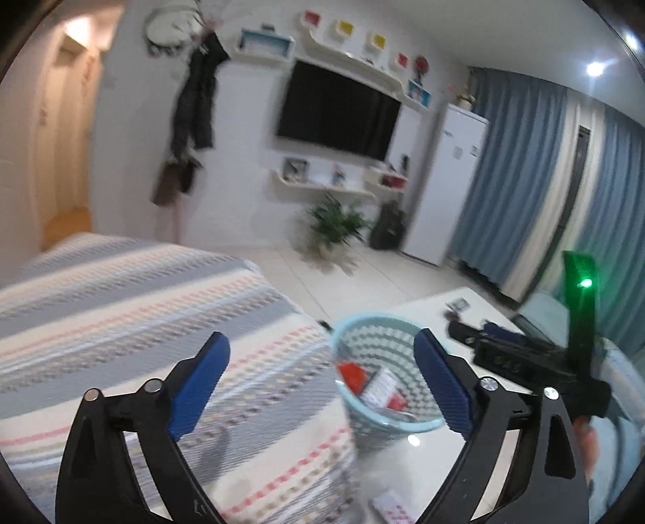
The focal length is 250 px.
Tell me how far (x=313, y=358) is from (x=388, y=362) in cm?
32.7

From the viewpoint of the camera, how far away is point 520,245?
1.782 metres

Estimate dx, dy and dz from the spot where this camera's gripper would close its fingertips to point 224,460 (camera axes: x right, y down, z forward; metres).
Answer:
(-0.076, 0.117, 0.008)

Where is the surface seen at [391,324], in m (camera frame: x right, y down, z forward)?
(0.143, 0.118, 0.487)

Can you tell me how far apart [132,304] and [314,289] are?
1.426m

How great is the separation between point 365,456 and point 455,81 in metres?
3.199

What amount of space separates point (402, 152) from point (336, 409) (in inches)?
95.14

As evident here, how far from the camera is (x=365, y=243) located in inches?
98.45

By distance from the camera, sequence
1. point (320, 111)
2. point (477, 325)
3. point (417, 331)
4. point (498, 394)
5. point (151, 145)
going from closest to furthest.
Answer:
point (498, 394), point (417, 331), point (477, 325), point (151, 145), point (320, 111)

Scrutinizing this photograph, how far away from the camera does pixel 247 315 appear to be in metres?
0.292

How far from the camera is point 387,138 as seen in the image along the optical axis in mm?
1892

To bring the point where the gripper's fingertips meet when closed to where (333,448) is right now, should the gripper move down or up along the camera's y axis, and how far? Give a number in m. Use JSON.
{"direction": "down", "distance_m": 0.124}

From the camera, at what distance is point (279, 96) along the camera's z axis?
1386 mm

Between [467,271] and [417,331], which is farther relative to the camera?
[467,271]

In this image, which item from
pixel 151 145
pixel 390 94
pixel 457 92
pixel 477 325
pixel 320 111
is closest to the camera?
pixel 477 325

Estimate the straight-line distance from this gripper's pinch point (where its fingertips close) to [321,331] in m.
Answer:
0.189

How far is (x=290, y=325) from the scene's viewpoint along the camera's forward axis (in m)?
0.298

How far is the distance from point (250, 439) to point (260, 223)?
177.9 centimetres

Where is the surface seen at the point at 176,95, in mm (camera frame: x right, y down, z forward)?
(-887, -1045, 1044)

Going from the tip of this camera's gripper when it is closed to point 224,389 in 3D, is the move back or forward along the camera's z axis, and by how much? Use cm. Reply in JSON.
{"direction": "forward", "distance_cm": 6.6}

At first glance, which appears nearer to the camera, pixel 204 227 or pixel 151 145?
pixel 151 145

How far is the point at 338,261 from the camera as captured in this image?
2055 millimetres

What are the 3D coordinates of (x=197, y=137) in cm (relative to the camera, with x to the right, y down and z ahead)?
(-61.9, -64.1, 100.0)

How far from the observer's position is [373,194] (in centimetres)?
210.8

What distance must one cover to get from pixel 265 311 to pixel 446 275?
243.2 centimetres

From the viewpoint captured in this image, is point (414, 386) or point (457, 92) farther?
point (457, 92)

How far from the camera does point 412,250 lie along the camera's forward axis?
8.023 ft
